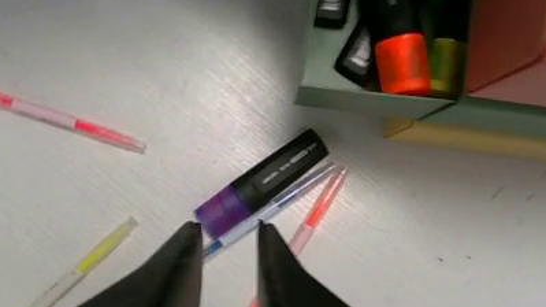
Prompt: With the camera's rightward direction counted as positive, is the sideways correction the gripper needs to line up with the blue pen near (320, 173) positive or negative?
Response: positive

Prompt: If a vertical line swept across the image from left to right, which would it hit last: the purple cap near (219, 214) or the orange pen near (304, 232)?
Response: the orange pen

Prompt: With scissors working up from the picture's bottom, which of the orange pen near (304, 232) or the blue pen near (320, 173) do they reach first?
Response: the orange pen

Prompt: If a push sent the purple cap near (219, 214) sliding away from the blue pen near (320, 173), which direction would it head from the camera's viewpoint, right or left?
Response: left

